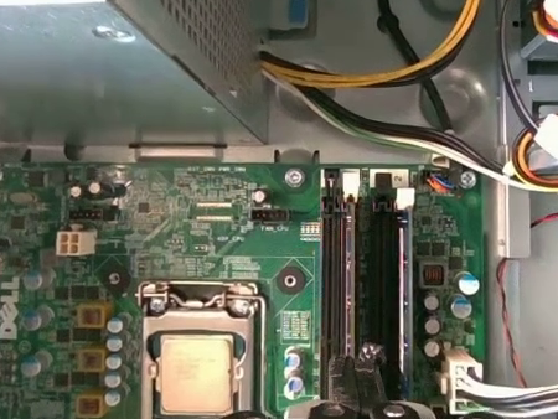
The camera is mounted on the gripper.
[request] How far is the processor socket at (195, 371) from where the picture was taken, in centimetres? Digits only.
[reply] 20.7
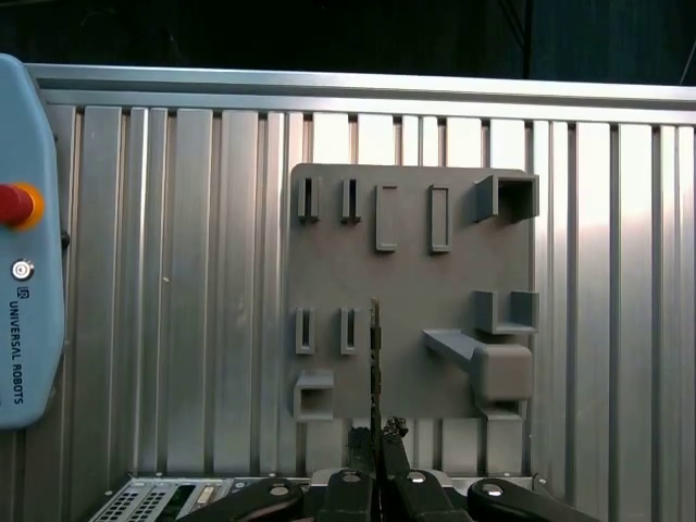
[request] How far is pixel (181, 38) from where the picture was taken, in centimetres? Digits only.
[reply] 115.4
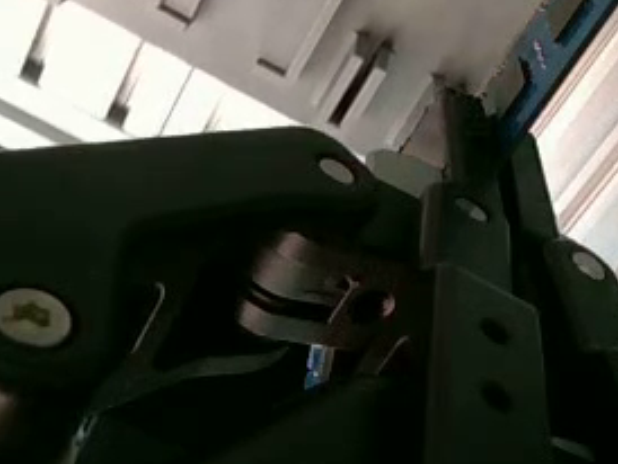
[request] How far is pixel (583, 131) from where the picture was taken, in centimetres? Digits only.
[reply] 37.4
